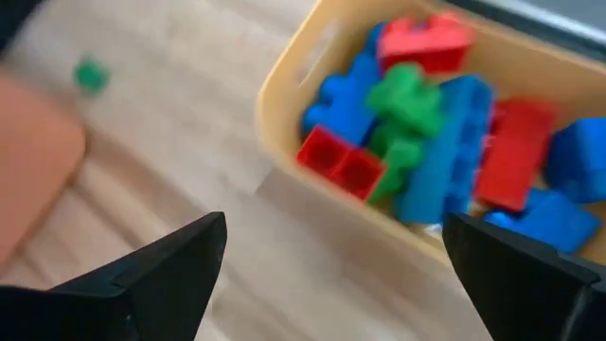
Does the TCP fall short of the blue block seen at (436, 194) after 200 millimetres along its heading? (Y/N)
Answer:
N
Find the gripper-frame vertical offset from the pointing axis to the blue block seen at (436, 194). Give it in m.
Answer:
0.045 down
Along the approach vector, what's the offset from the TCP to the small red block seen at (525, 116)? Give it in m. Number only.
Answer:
0.165
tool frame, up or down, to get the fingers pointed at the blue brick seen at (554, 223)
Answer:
down
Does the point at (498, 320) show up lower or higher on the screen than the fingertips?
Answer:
lower
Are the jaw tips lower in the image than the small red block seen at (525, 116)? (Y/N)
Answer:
Y
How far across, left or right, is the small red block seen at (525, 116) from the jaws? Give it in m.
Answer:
0.174 to the right
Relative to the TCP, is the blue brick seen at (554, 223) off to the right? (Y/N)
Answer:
Y
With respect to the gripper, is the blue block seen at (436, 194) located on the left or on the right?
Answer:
right
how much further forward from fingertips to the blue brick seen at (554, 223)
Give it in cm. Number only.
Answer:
11.2
